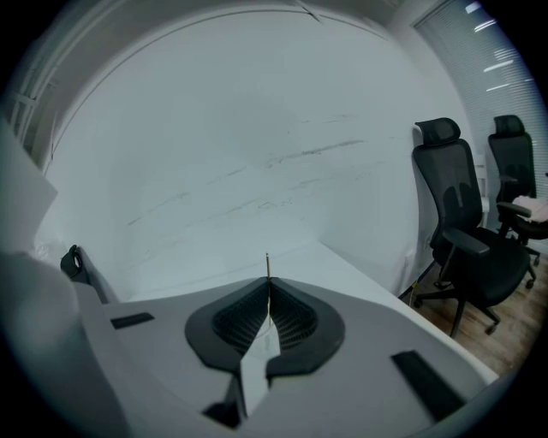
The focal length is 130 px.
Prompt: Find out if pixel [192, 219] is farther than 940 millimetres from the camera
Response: No

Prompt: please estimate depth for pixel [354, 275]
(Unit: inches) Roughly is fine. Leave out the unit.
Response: 9

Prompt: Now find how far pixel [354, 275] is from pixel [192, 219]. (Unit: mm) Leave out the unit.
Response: 489

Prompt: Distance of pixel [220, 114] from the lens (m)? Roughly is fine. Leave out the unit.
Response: 0.35

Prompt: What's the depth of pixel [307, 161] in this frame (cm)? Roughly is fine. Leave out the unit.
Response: 41

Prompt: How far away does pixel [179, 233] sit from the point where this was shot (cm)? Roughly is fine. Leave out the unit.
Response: 39

